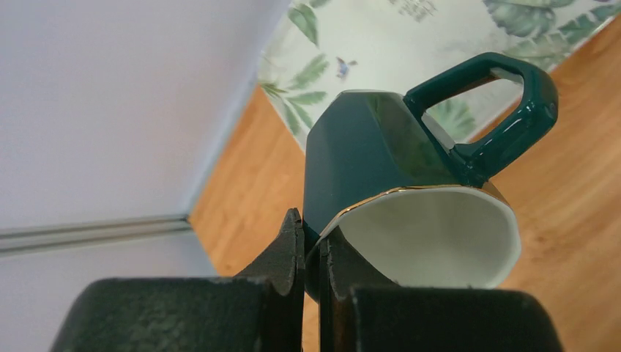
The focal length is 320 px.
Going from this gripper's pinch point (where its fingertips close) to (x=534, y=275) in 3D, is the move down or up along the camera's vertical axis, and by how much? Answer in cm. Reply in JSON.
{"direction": "down", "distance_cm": 6.9}

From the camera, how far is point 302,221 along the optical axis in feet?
0.405

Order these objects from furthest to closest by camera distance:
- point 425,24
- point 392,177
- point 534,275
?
point 425,24 → point 534,275 → point 392,177

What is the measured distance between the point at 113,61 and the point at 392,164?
1.410 feet

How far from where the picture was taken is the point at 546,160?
27.5 cm

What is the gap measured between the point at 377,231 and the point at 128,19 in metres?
0.399

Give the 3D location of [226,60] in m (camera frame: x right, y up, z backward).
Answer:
(-0.138, 0.183, -0.487)

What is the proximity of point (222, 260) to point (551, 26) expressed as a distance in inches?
21.85

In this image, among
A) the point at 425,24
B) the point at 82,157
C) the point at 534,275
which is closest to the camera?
the point at 534,275

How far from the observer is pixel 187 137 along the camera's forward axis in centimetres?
54.5

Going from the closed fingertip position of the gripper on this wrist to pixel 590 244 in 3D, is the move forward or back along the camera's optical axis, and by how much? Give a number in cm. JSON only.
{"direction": "forward", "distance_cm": 10.7}

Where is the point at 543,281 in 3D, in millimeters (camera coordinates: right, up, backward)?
(201, -91, -276)

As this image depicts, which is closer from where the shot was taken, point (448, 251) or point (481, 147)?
point (481, 147)

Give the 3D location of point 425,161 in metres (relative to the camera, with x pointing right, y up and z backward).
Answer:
(0.037, 0.006, -0.108)

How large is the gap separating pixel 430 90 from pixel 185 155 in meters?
0.514

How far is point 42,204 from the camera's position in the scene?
0.473 metres

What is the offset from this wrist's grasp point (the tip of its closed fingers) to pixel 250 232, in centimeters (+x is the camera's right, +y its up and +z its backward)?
(-10.7, -7.2, -37.6)

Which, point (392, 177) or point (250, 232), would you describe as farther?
point (250, 232)

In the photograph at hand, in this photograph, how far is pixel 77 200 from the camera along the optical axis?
0.504m

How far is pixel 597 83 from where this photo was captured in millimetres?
254

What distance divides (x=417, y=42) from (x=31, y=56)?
0.425 m

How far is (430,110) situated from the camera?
1.091 ft

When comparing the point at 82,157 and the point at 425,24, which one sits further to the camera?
the point at 82,157

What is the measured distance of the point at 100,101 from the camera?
16.58 inches

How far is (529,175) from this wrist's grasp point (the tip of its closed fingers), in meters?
0.236

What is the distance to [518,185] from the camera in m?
0.288

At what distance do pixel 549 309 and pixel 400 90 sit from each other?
252 millimetres
